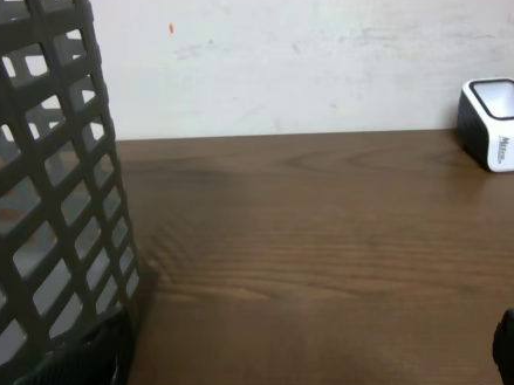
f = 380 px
Say whether the small white barcode scanner located at column 504, row 124 is left of the gripper.
no
how much further does the gripper need to advance to be level with the small white barcode scanner located at column 504, row 124
No need to be exact. Say it as you would aloud.
thirty-seven centimetres
